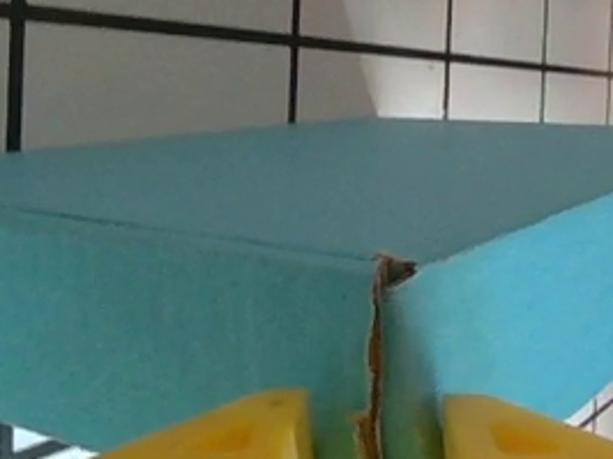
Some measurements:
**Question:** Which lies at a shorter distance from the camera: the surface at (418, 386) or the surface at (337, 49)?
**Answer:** surface at (418, 386)

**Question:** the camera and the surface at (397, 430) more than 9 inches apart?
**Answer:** No.

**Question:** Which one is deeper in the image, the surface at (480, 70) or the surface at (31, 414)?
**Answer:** surface at (480, 70)

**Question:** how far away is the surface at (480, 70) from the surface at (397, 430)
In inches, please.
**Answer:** 12.1

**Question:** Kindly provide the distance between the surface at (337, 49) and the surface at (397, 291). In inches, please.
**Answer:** 8.6

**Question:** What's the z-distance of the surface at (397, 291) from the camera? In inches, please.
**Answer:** 3.5

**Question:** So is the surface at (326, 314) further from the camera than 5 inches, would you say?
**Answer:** No.

